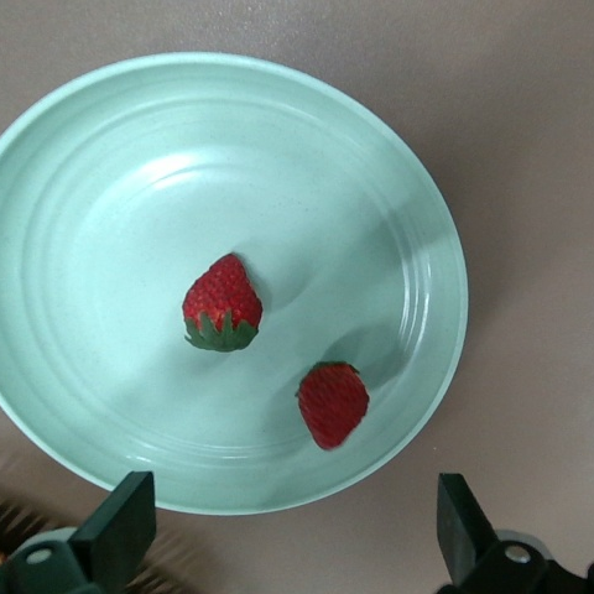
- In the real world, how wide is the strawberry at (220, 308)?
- 2.9 centimeters
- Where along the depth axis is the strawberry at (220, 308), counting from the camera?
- 18.3 centimeters
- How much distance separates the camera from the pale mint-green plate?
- 18.5 centimeters
